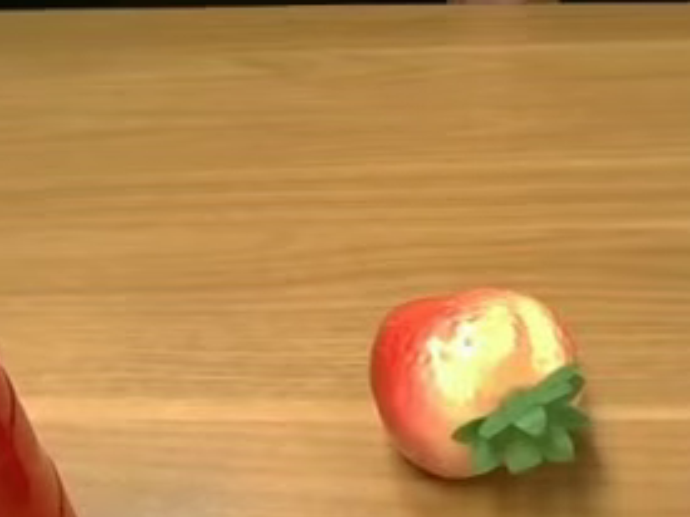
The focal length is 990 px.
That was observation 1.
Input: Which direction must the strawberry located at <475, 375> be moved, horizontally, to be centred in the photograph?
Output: left
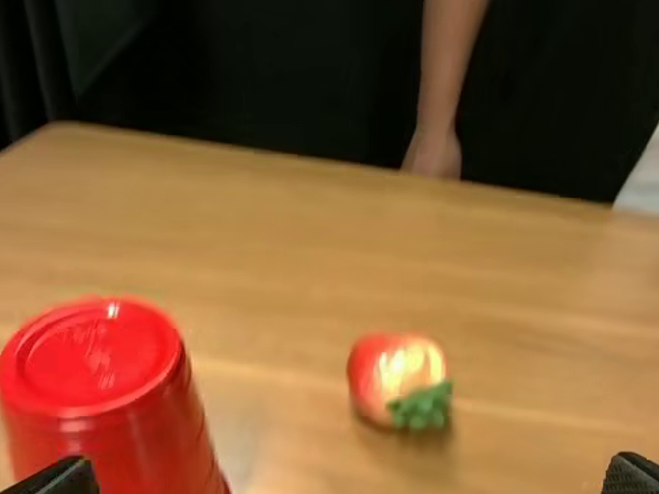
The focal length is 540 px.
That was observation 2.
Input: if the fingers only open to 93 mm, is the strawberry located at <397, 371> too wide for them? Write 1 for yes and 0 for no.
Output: 0
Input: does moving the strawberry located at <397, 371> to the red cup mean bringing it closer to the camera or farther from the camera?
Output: closer
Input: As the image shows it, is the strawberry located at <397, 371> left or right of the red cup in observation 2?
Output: right
